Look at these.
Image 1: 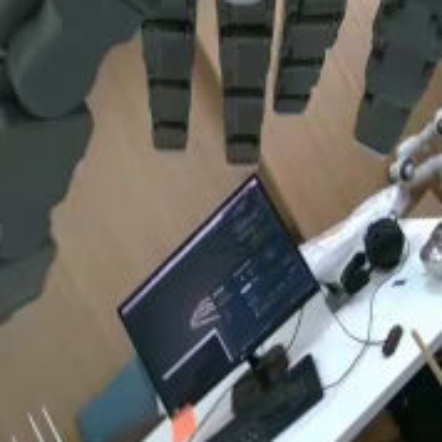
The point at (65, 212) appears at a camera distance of 8.8 feet.
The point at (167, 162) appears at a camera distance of 8.9 feet.
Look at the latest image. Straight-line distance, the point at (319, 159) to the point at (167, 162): 3.8 feet.
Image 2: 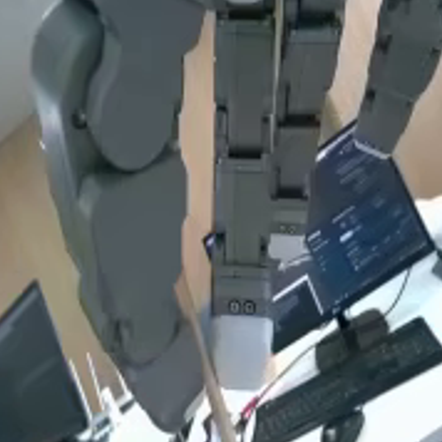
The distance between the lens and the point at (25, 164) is 9.6 feet.
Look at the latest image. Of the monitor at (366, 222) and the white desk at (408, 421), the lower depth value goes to the white desk.
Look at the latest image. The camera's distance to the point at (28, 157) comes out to 9.6 feet.
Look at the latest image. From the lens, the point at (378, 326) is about 2.9 feet away.
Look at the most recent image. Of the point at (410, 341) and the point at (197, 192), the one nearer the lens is the point at (410, 341).
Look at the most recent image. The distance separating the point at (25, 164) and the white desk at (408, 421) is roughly 10.3 feet.
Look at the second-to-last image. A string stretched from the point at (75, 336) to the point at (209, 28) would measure 6.7 feet.
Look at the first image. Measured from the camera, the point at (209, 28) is 8.2 feet away.
